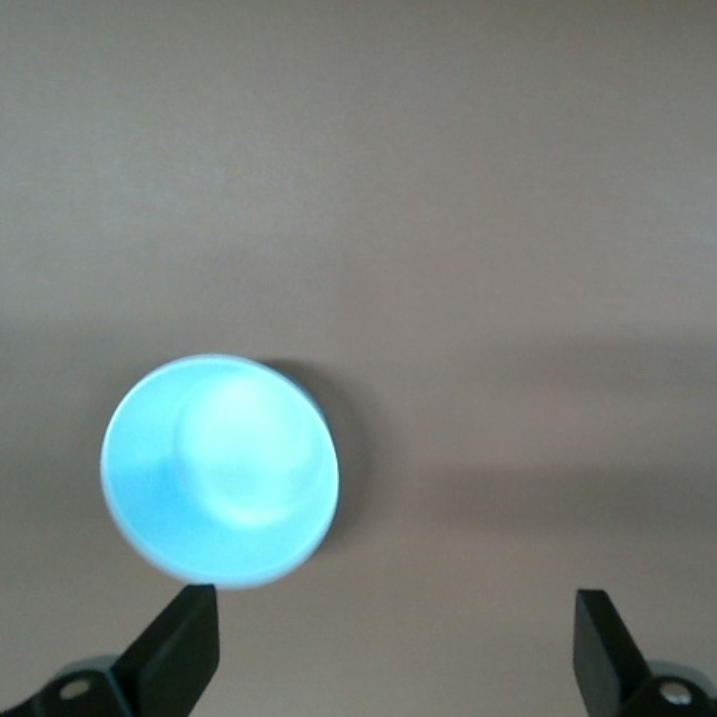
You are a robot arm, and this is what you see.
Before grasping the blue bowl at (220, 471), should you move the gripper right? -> No.
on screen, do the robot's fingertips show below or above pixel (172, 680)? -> Above.
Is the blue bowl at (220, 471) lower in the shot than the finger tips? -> No.
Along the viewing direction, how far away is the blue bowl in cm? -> 34.4 cm.
